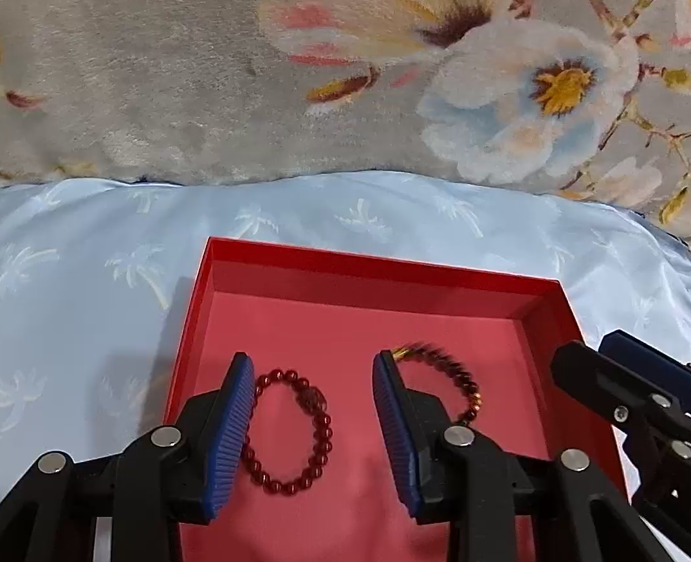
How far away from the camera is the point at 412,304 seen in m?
0.267

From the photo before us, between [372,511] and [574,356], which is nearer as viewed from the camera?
[574,356]

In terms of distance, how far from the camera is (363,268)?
23.8 centimetres

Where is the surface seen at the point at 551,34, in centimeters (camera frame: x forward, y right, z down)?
(23.7, 16.8, -18.9)

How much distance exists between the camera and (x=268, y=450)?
194 mm

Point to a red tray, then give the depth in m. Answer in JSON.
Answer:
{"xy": [376, 268], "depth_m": 0.239}

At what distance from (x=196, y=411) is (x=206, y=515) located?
0.030 m

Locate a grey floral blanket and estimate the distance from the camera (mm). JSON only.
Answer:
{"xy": [311, 1], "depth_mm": 210}

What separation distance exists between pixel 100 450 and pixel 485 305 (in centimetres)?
26.1

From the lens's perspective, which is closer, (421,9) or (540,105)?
(421,9)

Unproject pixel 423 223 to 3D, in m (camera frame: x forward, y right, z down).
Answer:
(0.304, 0.061, -0.044)

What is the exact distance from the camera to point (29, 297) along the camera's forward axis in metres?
0.196

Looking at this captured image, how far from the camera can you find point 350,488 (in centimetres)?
19.0

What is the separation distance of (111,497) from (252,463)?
0.436 ft

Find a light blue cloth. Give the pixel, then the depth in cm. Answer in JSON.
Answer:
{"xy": [22, 323], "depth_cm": 18.6}

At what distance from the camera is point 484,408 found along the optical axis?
0.238 m

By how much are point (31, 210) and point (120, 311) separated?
0.131m

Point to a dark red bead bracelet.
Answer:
(292, 436)

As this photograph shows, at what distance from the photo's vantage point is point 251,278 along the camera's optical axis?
0.786 ft

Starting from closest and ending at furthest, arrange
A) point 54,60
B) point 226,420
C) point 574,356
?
point 226,420
point 574,356
point 54,60

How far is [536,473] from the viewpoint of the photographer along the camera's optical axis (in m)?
0.069
